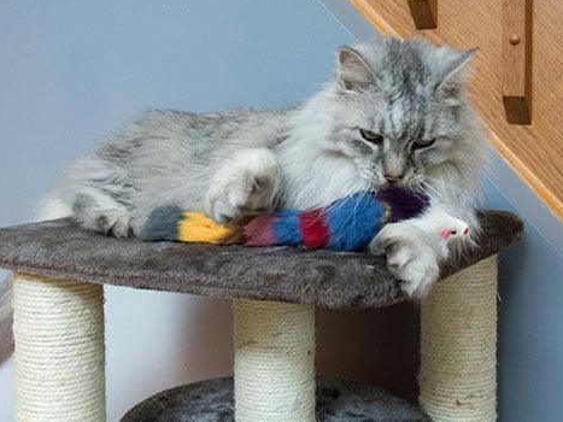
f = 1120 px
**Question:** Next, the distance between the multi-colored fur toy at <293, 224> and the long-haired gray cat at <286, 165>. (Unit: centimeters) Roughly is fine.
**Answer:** 7 cm

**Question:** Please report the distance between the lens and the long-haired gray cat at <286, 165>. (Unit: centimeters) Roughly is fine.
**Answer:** 101 cm

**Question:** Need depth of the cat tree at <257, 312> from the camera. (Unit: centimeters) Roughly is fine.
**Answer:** 98 cm

